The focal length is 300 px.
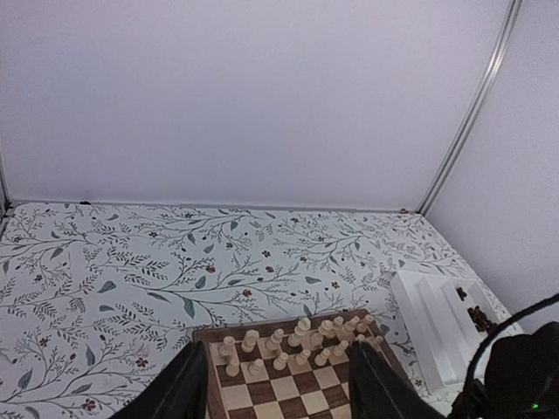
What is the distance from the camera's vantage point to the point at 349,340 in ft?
1.331

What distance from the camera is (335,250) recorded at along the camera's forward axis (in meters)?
0.622

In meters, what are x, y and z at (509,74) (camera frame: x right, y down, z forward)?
(0.687, -0.388, 0.636)

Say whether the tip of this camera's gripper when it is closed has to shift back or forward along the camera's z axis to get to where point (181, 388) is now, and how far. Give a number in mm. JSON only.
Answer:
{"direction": "back", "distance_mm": 27}

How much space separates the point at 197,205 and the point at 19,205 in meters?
0.389

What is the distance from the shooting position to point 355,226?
72.9 cm

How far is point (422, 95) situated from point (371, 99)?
0.553 ft

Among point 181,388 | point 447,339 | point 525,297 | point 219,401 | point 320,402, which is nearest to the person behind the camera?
point 181,388

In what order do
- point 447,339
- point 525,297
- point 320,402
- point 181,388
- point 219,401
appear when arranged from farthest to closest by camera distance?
1. point 525,297
2. point 447,339
3. point 320,402
4. point 219,401
5. point 181,388

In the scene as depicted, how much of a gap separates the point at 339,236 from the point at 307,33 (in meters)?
0.440

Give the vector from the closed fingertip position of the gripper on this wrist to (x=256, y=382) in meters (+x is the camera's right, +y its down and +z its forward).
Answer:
(-0.026, 0.162, 0.223)

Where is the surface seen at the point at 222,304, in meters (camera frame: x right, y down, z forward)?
(-0.084, 0.150, 0.432)

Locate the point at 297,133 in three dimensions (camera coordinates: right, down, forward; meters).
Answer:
(0.043, -0.155, 0.623)

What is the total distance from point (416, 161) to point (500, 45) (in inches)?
18.55

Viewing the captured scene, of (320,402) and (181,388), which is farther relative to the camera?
(320,402)

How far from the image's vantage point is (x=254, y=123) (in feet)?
1.888

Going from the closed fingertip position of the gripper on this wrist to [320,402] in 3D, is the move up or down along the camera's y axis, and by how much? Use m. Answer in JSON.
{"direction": "down", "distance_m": 0.192}

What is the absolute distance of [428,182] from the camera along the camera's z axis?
0.896 metres

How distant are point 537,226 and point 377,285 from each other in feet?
1.637

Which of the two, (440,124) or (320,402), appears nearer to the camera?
(320,402)

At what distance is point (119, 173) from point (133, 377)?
386 mm

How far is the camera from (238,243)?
55.9 cm

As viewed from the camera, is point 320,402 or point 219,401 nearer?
point 219,401

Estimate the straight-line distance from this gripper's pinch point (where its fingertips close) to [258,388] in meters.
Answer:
0.274

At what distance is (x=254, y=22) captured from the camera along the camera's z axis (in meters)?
0.453

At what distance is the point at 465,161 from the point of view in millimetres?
805

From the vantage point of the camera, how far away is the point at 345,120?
0.644m
